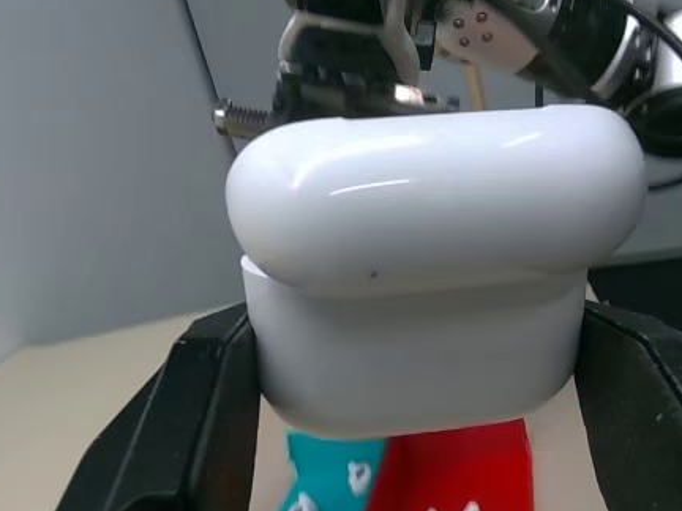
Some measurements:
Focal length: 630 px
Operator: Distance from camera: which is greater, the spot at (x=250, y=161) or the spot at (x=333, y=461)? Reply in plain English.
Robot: The spot at (x=333, y=461), it's more distant.
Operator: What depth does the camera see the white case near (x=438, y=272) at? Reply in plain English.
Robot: Around 7.4 centimeters.
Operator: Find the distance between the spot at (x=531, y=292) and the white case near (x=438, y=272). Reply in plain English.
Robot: roughly 1.7 centimeters
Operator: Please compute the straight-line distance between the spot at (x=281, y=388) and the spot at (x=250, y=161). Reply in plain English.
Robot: roughly 3.4 centimeters
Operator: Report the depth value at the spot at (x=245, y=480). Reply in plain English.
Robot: It's roughly 8.1 centimeters from the lens.
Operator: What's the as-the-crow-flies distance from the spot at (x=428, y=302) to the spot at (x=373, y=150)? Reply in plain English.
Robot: Looks like 2.2 centimeters.
